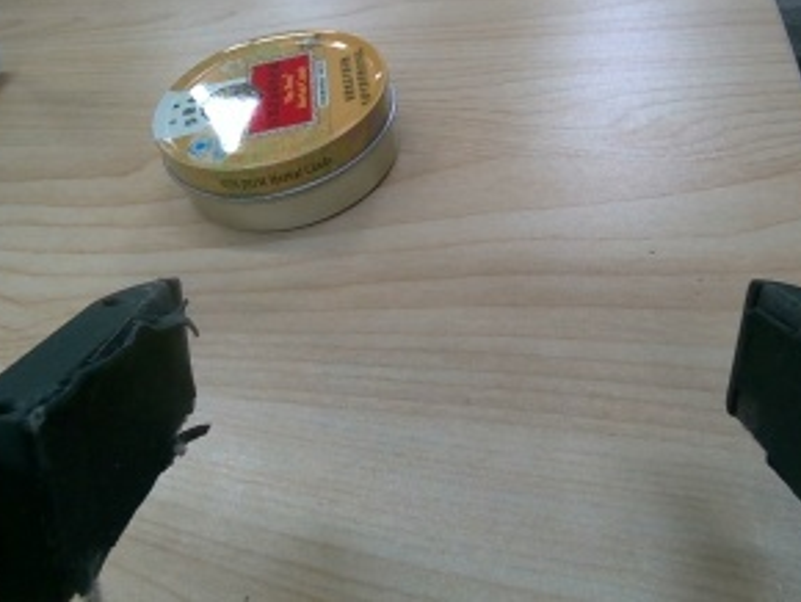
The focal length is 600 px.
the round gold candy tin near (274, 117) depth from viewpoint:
6.5 inches
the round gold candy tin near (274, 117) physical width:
2.5 inches
